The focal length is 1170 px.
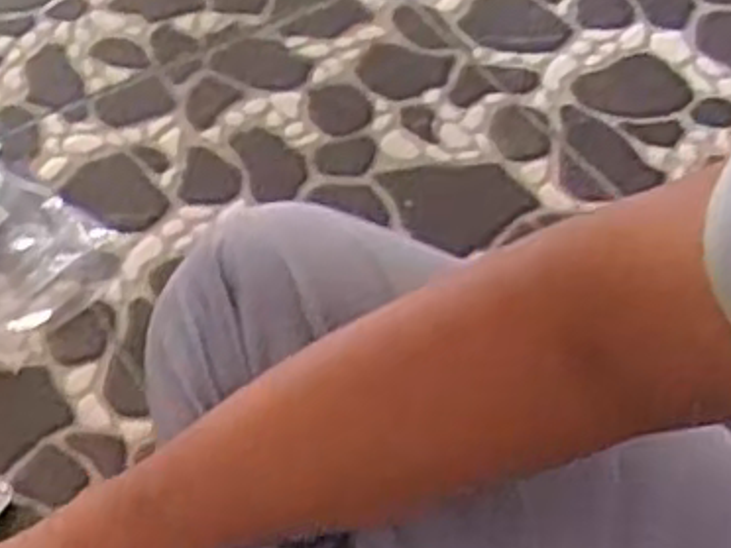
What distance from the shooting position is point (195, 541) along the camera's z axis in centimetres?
51.6

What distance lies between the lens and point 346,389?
1.648ft

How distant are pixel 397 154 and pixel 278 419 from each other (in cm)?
50.6

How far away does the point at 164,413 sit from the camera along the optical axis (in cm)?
60.9

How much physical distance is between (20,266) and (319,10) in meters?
0.382

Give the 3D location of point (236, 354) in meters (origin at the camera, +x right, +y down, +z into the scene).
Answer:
(-0.066, 0.041, 0.596)

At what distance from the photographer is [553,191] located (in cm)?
95.6

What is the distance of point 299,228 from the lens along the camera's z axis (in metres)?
0.618

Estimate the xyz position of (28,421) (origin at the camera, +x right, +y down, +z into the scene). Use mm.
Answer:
(-239, 106, 812)

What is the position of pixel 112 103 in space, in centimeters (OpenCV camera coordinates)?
(-21.8, -14.9, 99.5)

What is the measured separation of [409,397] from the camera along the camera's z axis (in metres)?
0.503

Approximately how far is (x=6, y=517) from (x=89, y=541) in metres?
0.280

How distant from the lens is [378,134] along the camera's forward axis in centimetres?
98.9

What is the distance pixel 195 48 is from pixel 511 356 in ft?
2.072

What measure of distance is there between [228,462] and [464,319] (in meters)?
0.118

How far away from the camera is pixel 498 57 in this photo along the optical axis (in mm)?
1043

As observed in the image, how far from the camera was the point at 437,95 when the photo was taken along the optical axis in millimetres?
1018

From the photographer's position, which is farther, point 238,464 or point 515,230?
point 515,230

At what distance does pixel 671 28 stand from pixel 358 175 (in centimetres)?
30.4

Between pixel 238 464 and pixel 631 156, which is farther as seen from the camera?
pixel 631 156
